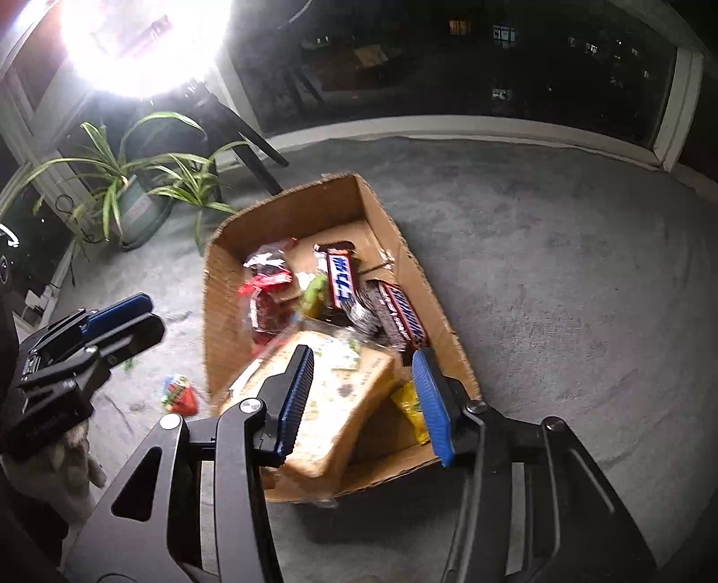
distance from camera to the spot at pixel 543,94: 0.31 meters
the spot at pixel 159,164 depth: 0.31 meters
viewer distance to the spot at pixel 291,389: 0.09 meters
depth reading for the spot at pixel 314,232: 0.31 meters
